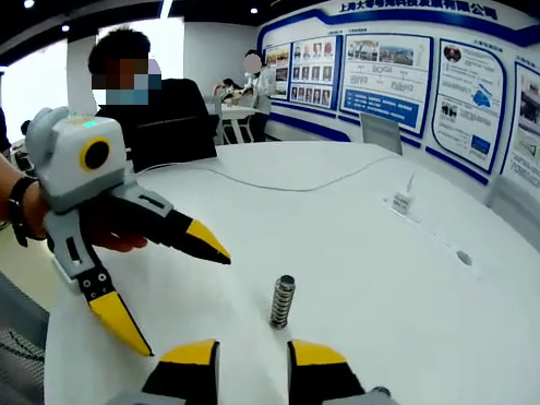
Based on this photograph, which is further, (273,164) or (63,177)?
(273,164)

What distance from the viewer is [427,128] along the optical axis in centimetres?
173.6

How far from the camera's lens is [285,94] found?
12.420 ft

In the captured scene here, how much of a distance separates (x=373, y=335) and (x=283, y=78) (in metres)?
4.253

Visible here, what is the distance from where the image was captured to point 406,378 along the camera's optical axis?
0.131m

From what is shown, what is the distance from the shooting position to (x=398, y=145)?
151.0 cm

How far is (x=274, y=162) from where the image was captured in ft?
1.973

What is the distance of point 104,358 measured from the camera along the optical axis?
0.122m

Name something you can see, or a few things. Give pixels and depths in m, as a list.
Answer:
- spring (280, 300): 0.166 m

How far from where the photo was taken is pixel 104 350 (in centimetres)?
12.8

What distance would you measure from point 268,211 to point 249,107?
7.606ft

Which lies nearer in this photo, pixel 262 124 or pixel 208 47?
pixel 262 124

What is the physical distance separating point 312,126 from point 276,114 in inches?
43.37

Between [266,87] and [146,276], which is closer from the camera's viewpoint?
[146,276]

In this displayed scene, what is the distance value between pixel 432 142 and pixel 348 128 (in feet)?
3.837

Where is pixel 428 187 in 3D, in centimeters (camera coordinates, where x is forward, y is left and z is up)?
(60.3, -50.1, 6.5)

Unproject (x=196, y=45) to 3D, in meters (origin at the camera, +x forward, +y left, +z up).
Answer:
(3.624, 1.350, 3.191)

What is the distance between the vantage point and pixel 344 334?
0.177m
